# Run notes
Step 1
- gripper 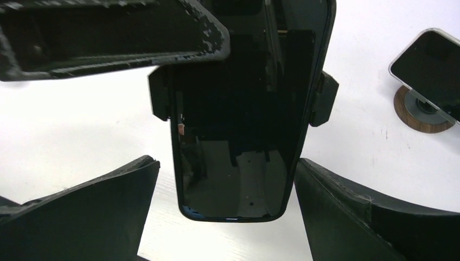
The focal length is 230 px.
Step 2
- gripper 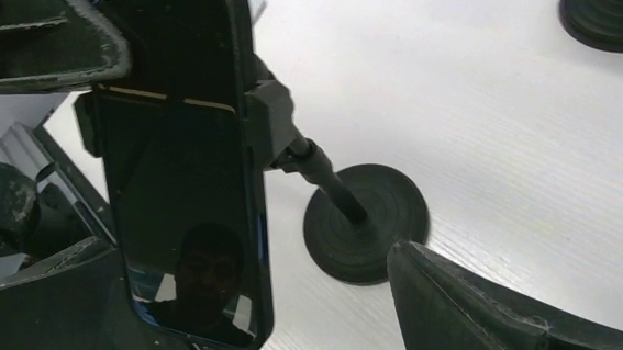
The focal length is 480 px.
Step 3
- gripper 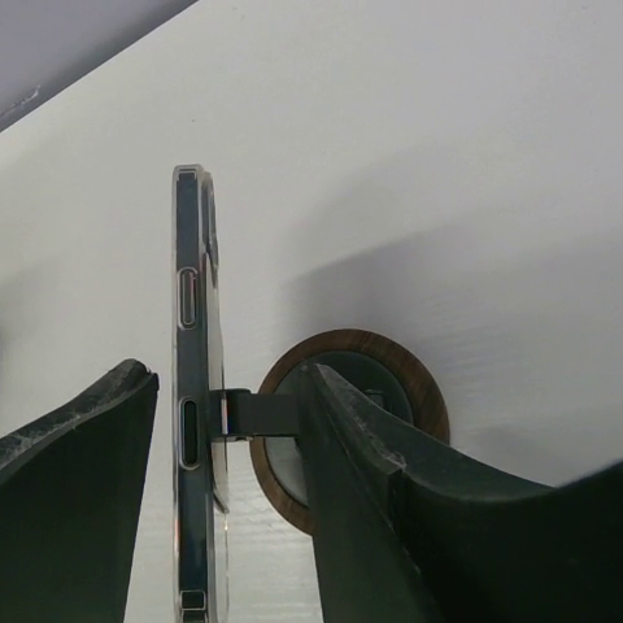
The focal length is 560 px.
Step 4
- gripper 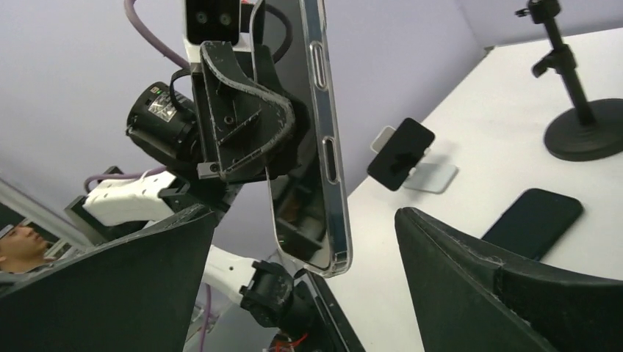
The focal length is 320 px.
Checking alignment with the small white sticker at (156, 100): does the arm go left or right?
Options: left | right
left

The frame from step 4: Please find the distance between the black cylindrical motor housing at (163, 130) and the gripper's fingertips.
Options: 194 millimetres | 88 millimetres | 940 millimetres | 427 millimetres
194 millimetres

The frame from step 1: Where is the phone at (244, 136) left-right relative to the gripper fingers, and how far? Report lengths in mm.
right 11 millimetres

